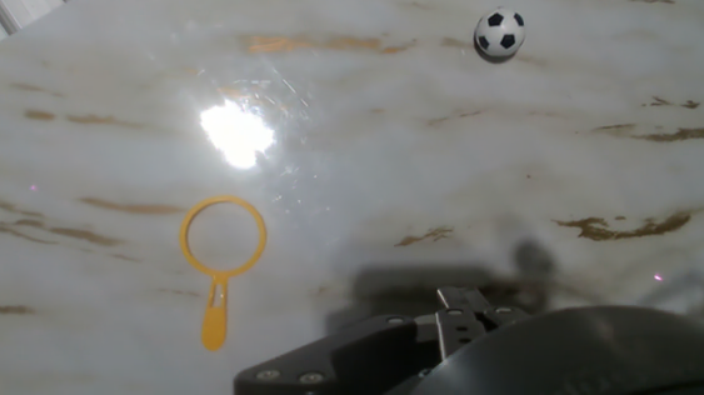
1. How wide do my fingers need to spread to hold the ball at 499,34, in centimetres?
3
